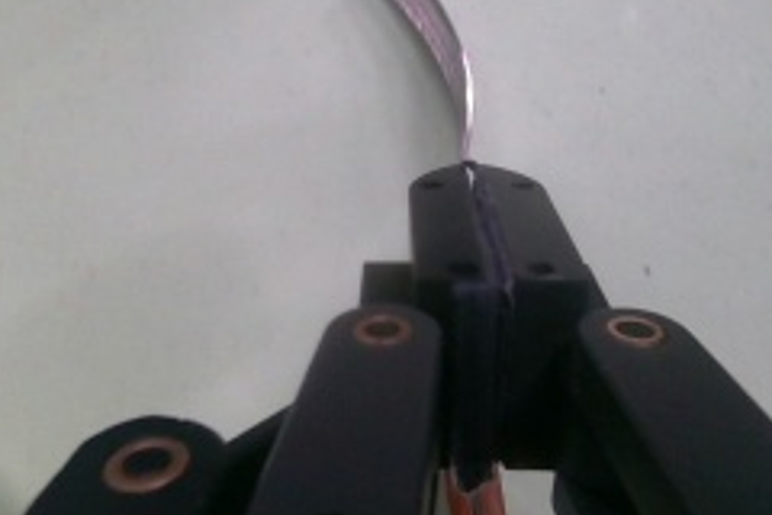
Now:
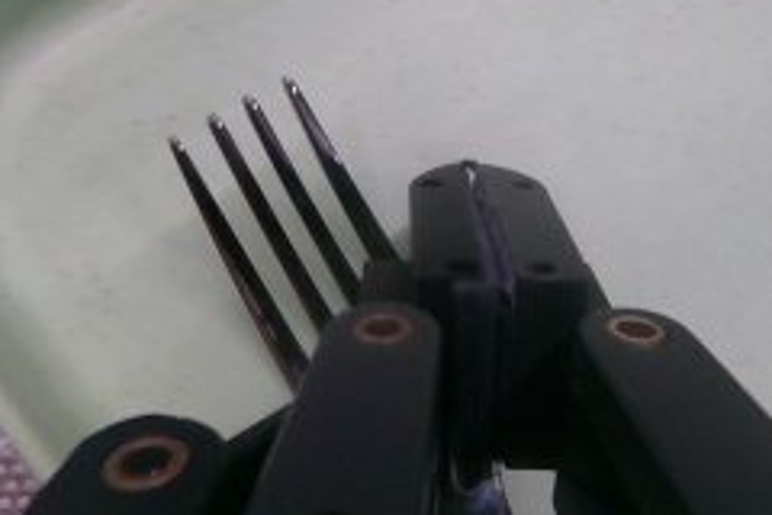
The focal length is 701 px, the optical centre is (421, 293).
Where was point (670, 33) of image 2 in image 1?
[326, 19]
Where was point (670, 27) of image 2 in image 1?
[326, 14]
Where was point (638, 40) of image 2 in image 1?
[298, 27]
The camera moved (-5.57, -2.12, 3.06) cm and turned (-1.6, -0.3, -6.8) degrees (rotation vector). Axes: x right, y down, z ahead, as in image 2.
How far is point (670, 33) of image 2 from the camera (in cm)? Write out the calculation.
In image 1: (326, 19)
Lens distortion: small
Without the rotation = (326, 19) rotated by (1.6, 0.3, 6.8) degrees = (363, -13)
Disparity in x = 363 − 670 = -307 px
Pixels from centre = 363 − 421 = -58 px
Depth = (focal length × move right − pixels from centre × move ahead) / disparity = (701 × (-5.57) − (-58) × 3.06) / (-307) = (-3904.57 − (-177.48)) / (-307) = -3727.09 / (-307) = 12.1 cm
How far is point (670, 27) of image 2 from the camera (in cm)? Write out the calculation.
In image 1: (326, 14)
Lens distortion: small
Without the rotation = (326, 14) rotated by (1.6, 0.3, 6.8) degrees = (364, -18)
Disparity in x = 364 − 670 = -306 px
Pixels from centre = 364 − 421 = -57 px
Depth = (focal length × move right − pixels from centre × move ahead) / disparity = (701 × (-5.57) − (-57) × 3.06) / (-306) = (-3904.57 − (-174.42)) / (-306) = -3730.15 / (-306) = 12.2 cm
